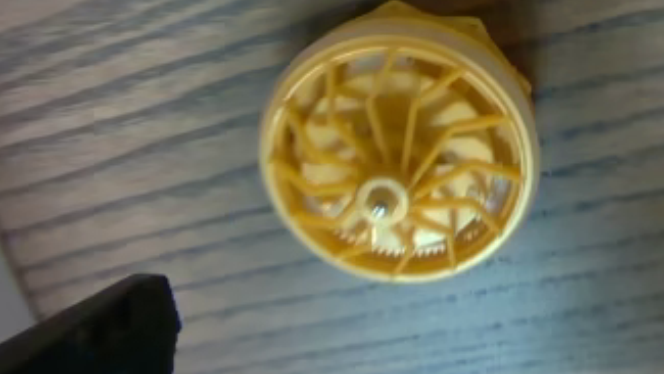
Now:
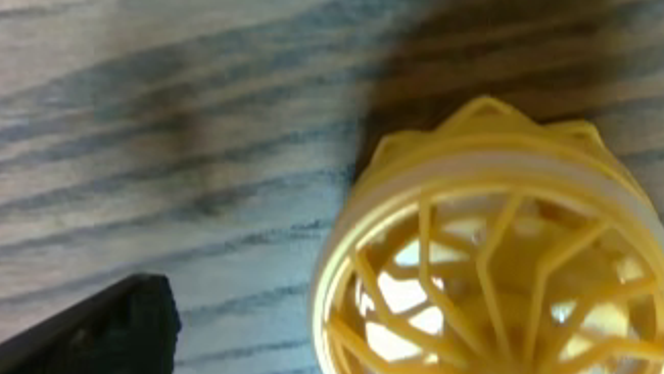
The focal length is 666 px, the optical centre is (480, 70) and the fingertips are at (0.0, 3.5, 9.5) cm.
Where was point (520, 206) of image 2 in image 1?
[395, 61]
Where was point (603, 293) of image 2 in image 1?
[461, 123]
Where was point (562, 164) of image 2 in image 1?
[432, 33]
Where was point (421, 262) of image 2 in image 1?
[329, 110]
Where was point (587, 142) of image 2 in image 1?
[474, 29]
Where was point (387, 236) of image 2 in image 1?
[308, 91]
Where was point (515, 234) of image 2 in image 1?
[394, 84]
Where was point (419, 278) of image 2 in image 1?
[330, 121]
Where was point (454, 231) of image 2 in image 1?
[354, 86]
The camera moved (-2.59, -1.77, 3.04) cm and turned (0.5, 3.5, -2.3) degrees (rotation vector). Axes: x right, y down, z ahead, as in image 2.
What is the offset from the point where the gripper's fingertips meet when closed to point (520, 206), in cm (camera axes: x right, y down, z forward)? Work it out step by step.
In image 1: (395, 61)
Lens distortion: small
Without the rotation = (395, 61) rotated by (-0.5, -3.5, 2.3) degrees = (354, 62)
Disparity in x = 354 - 520 = -166 px
Pixels from centre = 354 - 480 = -126 px
Depth = (focal length * move right - pixels from centre * move ahead) / disparity = (666 * (-2.59) - (-126) * 3.04) / (-166) = (-1724.94 - (-383.04)) / (-166) = -1341.9 / (-166) = 8.1 cm
Right of the camera = (x - centre x) * depth / focal length = (520 - 480) * 8.1 / 666 = 0.5 cm
Down from the camera = (y - centre y) * depth / focal length = (206 - 70) * 8.1 / 666 = 1.7 cm
From the fingertips = (right, down, depth) - fingertips = (0.5, 1.7, 8.1) - (0.0, 3.5, 9.5) = (0.5, -1.8, -1.4) cm
Between the fingers? no
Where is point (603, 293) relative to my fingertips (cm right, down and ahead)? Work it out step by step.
In image 1: (461, 123)
Lens distortion: small
Without the rotation = (461, 123) rotated by (-0.5, -3.5, 2.3) degrees = (418, 127)
Disparity in x = 418 - 603 = -185 px
Pixels from centre = 418 - 480 = -62 px
Depth = (focal length * move right - pixels from centre * move ahead) / disparity = (666 * (-2.59) - (-62) * 3.04) / (-185) = (-1724.94 - (-188.48)) / (-185) = -1536.46 / (-185) = 8.3 cm
Right of the camera = (x - centre x) * depth / focal length = (603 - 480) * 8.3 / 666 = 1.5 cm
Down from the camera = (y - centre y) * depth / focal length = (293 - 70) * 8.3 / 666 = 2.8 cm
From the fingertips = (right, down, depth) - fingertips = (1.5, 2.8, 8.3) - (0.0, 3.5, 9.5) = (1.5, -0.7, -1.2) cm
Between the fingers? maybe
